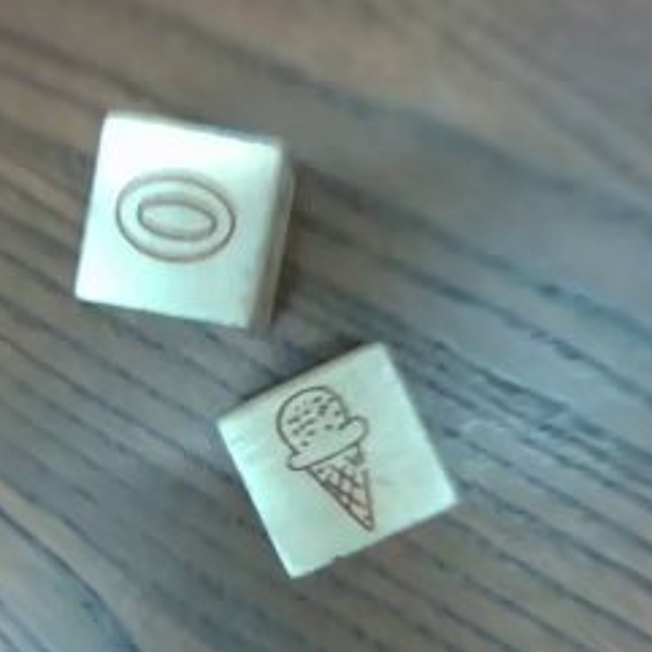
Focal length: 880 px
[INFO] true width of the oval drawing at x=171, y=215 (m): 0.019
[INFO] distance camera to the oval drawing at x=171, y=215 (m): 0.141
